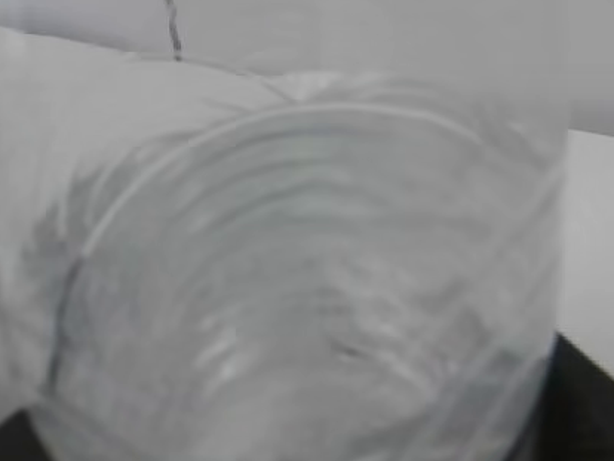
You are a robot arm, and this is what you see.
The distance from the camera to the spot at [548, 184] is 0.318 m.
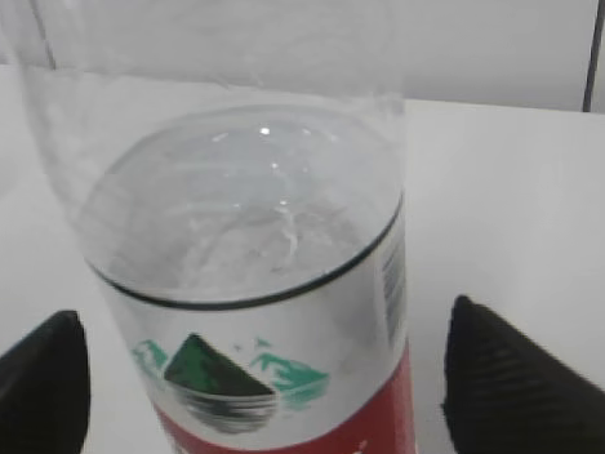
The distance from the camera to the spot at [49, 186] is 0.370 m.
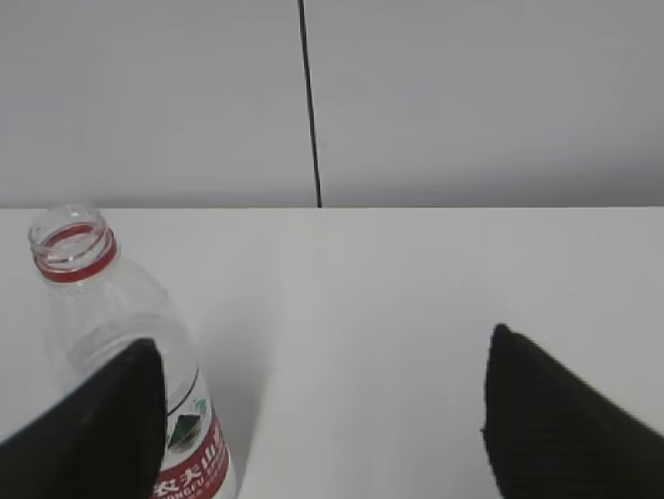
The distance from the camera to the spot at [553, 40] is 0.491 m.
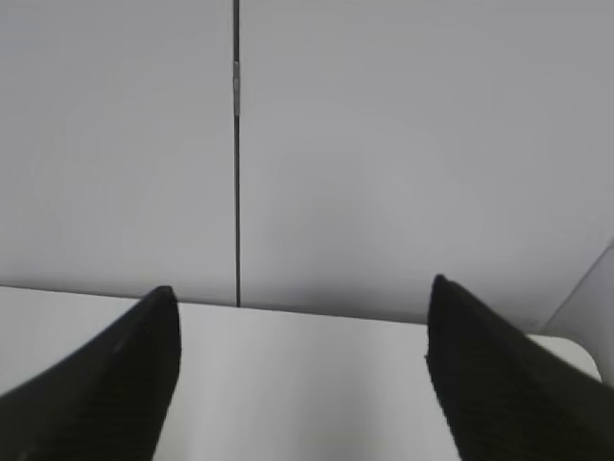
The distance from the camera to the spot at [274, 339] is 0.479 m.
